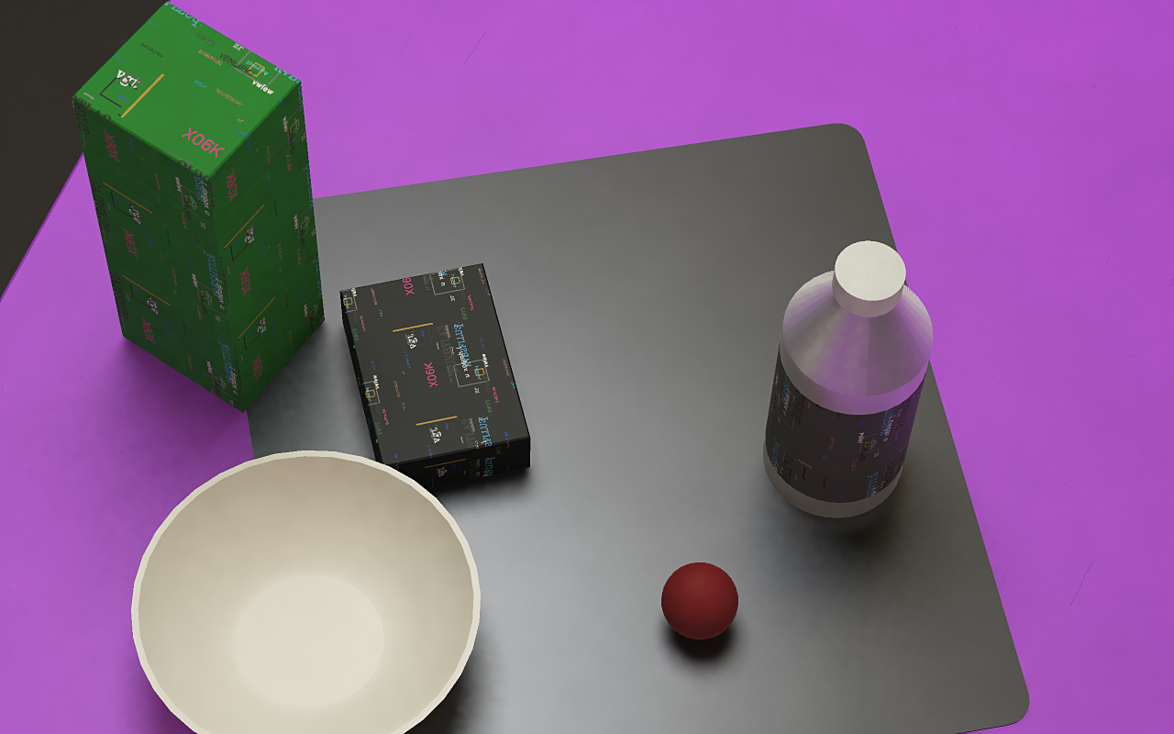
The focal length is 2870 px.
(1) Find the distance between the ball seen at (700, 600) and the camera.
Solution: 1.27 m
(2) Find the distance between the box seen at (436, 377) and the camera.
Solution: 1.33 m
(3) Find the distance between the bowl seen at (305, 600) and the camera.
Solution: 1.30 m
(4) Find the distance between the point at (505, 64) and the camera.
Solution: 1.46 m
(5) Find the distance between the point at (894, 169) and the camera.
Solution: 1.43 m
